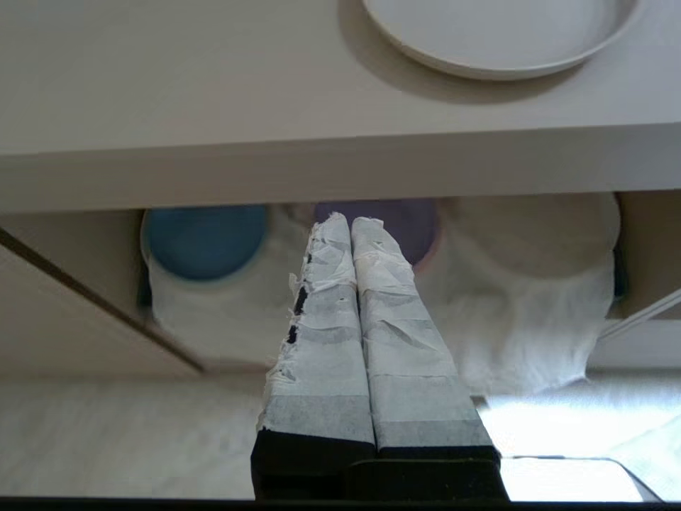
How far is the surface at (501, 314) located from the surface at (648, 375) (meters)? 0.636 m
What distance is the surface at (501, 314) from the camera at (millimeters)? 754 mm
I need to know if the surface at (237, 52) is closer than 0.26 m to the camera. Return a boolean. false
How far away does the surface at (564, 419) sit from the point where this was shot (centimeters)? 109.2 cm
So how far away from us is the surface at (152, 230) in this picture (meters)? 0.743 m
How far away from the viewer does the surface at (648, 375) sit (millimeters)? 1132 mm
